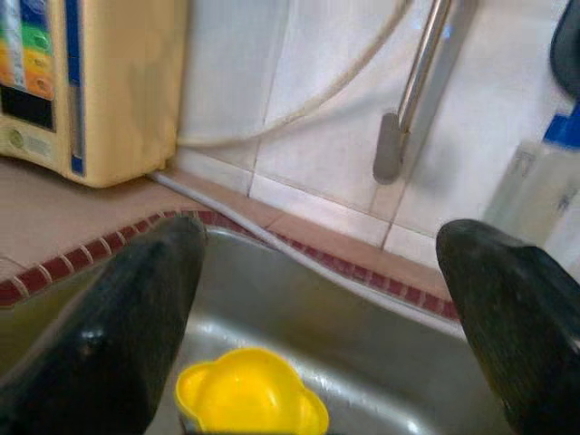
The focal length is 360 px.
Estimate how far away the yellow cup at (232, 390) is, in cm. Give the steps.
True span ≈ 13.1 cm
Opposite edges: (175, 390), (312, 391)
Apparent span = √((312 - 175)² + (391 - 390)²) = 137 px
Depth = focal length · true span / apparent span = 360 · 13.1 / 137 = 34.4 cm
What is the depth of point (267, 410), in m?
0.363
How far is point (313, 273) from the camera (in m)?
0.384
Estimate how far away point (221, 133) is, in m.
0.479
